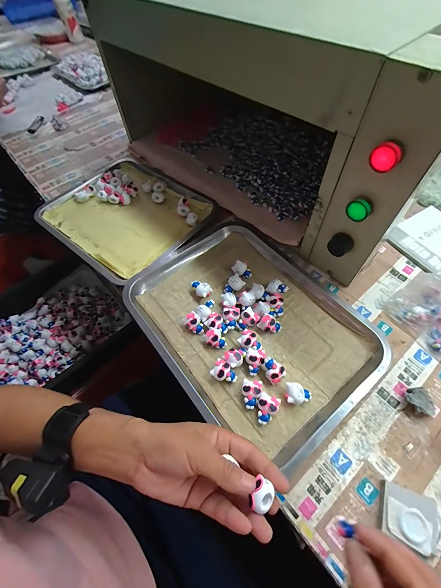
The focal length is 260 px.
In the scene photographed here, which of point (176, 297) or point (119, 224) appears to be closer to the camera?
point (176, 297)

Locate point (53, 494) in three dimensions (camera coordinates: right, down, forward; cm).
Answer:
(-14.8, 17.8, 23.0)

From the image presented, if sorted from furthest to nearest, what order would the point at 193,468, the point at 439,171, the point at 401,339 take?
the point at 439,171, the point at 401,339, the point at 193,468

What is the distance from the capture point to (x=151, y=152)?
27.36 inches

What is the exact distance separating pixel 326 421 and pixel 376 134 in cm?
32.0

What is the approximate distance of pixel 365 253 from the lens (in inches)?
14.27

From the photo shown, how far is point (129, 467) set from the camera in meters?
0.24

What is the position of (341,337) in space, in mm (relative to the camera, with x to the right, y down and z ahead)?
(177, 63, 381)

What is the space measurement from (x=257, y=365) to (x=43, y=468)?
24.9 centimetres

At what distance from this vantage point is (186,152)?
2.179 feet

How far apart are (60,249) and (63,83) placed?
671mm

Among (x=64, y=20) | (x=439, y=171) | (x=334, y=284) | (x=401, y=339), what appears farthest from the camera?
(x=64, y=20)

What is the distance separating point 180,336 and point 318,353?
7.97 inches

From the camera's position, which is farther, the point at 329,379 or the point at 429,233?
the point at 429,233

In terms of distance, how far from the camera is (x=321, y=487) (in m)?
0.29

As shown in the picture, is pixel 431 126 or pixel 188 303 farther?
pixel 188 303

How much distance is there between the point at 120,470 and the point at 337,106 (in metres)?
0.43

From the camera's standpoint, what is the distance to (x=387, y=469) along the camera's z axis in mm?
300

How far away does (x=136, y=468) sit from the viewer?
0.24m

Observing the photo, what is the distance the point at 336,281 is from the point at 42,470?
1.482ft

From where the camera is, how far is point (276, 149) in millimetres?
574

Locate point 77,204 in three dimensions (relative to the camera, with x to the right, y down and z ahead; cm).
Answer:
(-32.0, -20.0, 58.0)

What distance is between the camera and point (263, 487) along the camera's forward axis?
22.8 cm
